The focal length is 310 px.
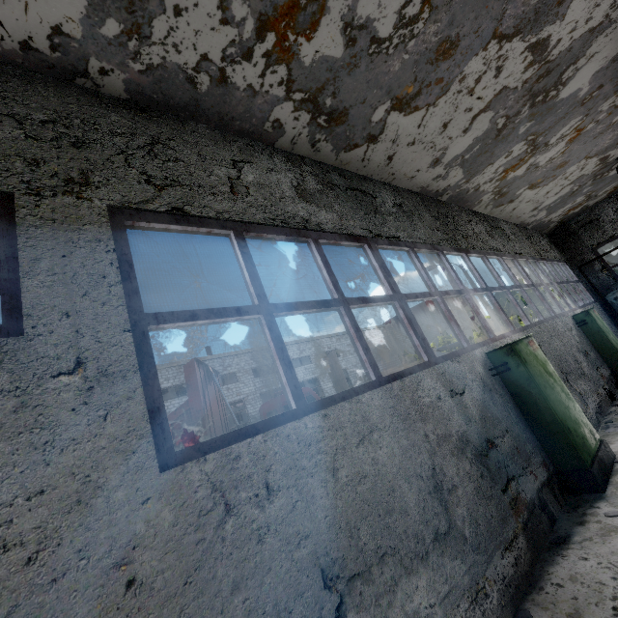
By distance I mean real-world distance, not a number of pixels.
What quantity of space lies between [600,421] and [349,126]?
8802mm

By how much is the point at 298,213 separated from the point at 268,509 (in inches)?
150

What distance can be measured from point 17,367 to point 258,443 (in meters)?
1.79

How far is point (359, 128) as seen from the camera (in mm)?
5664

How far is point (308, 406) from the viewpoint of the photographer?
3172mm

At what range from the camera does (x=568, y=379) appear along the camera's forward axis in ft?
24.8

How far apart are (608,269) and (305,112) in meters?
18.4

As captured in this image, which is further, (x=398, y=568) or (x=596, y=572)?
(x=596, y=572)

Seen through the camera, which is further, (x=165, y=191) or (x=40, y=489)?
(x=165, y=191)

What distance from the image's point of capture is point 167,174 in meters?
3.63

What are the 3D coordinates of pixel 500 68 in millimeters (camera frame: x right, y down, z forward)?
(3494, -4392, 5633)

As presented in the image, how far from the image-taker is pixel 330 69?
14.7ft

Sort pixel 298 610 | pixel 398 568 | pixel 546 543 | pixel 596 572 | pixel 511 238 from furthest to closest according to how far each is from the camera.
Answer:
pixel 511 238 → pixel 546 543 → pixel 596 572 → pixel 398 568 → pixel 298 610

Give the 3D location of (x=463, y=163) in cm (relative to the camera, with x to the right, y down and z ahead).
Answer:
(398, -373, 793)

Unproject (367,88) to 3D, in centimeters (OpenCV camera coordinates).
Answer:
(94, -356, 499)

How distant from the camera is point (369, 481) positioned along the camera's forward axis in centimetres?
308

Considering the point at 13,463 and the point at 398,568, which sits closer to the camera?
the point at 13,463

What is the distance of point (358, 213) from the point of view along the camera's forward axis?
19.1 ft

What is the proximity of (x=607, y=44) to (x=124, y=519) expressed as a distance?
34.5 ft

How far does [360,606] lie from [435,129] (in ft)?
25.0

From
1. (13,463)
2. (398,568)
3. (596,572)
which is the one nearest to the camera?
(13,463)

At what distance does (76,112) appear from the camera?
335cm

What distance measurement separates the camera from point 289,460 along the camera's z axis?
2738mm
